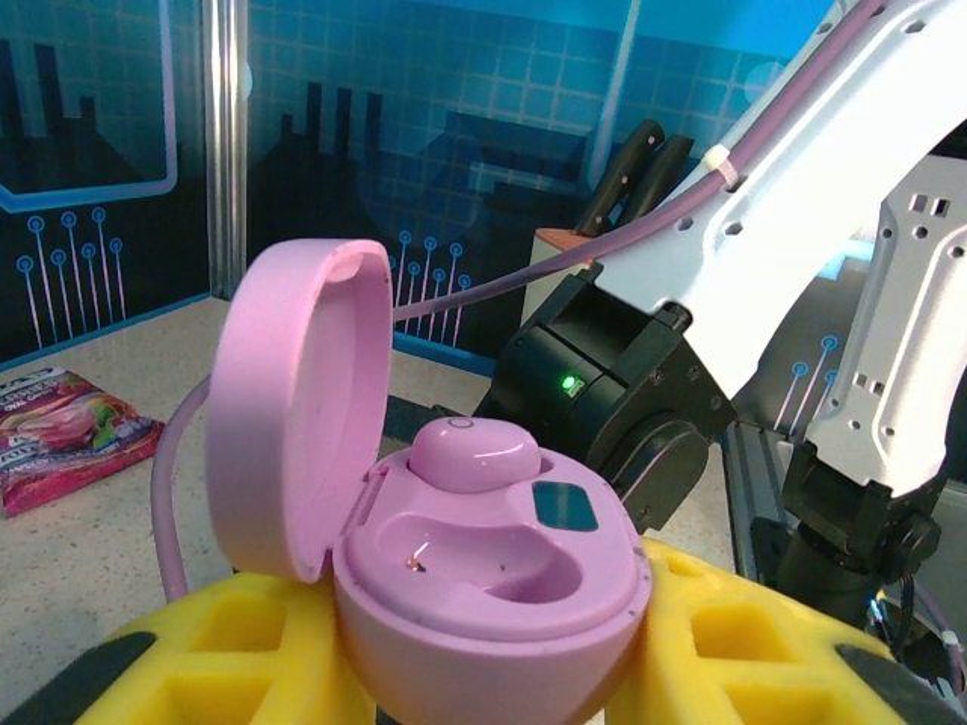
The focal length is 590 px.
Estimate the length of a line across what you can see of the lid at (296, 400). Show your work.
Real span ≈ 3.5 cm
Edge pixels: (276, 574), (316, 241)
Span in pixels = √((316 - 276)² + (574 - 241)²) = 335 px
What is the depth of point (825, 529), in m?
0.390
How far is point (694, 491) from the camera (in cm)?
57.6
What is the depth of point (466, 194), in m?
0.743
